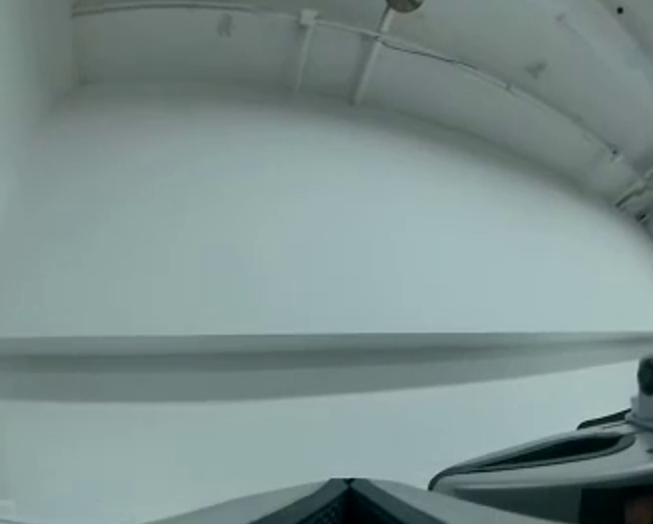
Between point x=122, y=509 and point x=339, y=144, the nearer to the camera turns out to be point x=122, y=509.
The estimated depth of point x=277, y=333 from the camera is 83.9 cm.
The distance separating point x=277, y=333 and point x=486, y=449 is roughly 86.9 cm.
The distance between the camera and point x=257, y=291 comes out to 91.2 cm.
Point x=486, y=449 has a depth from the camera of 86.8 cm.
The 3D distance between point x=484, y=168 and point x=257, y=291 comes to 172.1 cm.
Between point x=460, y=309 and point x=484, y=168, the one lying at greater depth is point x=484, y=168.
A straight line from point x=122, y=509 to point x=339, y=144 would be 170.5 cm long.
